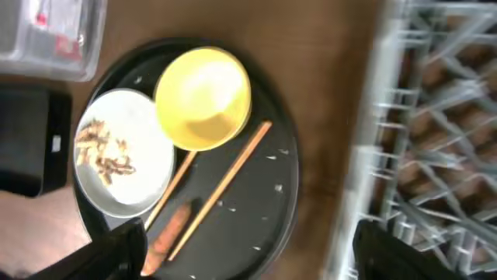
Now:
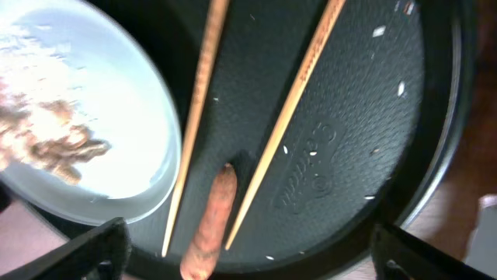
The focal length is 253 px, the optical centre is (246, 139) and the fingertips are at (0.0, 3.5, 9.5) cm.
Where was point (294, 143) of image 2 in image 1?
[225, 201]
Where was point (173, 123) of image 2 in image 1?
[171, 168]
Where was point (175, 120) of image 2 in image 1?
[172, 167]
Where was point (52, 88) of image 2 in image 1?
[124, 133]
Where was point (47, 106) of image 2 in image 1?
[118, 142]
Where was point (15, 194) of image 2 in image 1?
[73, 181]
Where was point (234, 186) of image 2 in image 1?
[188, 214]
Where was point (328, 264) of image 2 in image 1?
out of view
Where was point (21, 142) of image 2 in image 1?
[95, 154]
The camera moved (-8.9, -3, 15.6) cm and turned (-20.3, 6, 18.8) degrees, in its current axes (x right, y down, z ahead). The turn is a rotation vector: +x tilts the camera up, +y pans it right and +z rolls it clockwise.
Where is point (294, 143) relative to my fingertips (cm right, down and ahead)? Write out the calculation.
Match in image 1: (225, 201)
Lens distortion: small
With the camera's turn undone = (225, 201) rotated by (20.3, -6, -18.8) degrees = (205, 119)
Shift in x = 205 - 294 = -89 px
Pixels from centre = 205 - 246 = -41 px
Depth = (focal length * move right - pixels from centre * move ahead) / shift = (253 * (-8.9) - (-41) * 15.6) / (-89) = (-2251.7 - (-639.6)) / (-89) = -1612.1 / (-89) = 18.1 cm
Right of the camera = (x - centre x) * depth / focal length = (294 - 246) * 18.1 / 253 = 3.4 cm
Down from the camera = (y - centre y) * depth / focal length = (143 - 139) * 18.1 / 253 = 0.3 cm
Offset = (right, down, depth) - fingertips = (3.4, 0.3, 18.1) - (0.0, 3.5, 9.5) = (3.4, -3.2, 8.6) cm
If I closed now, would that point be between the fingertips? no
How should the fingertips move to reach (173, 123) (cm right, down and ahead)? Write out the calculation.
Match in image 1: (171, 168)
Lens distortion: small
With the camera's turn undone = (171, 168) rotated by (20.3, -6, -18.8) degrees = (140, 107)
Shift in x = 140 - 173 = -33 px
Pixels from centre = 140 - 246 = -106 px
Depth = (focal length * move right - pixels from centre * move ahead) / shift = (253 * (-8.9) - (-106) * 15.6) / (-33) = (-2251.7 - (-1653.6)) / (-33) = -598.1 / (-33) = 18.1 cm
Right of the camera = (x - centre x) * depth / focal length = (173 - 246) * 18.1 / 253 = -5.2 cm
Down from the camera = (y - centre y) * depth / focal length = (123 - 139) * 18.1 / 253 = -1.1 cm
Offset = (right, down, depth) - fingertips = (-5.2, -1.1, 18.1) - (0.0, 3.5, 9.5) = (-5.2, -4.6, 8.6) cm
If I closed now, would that point be between the fingertips? no
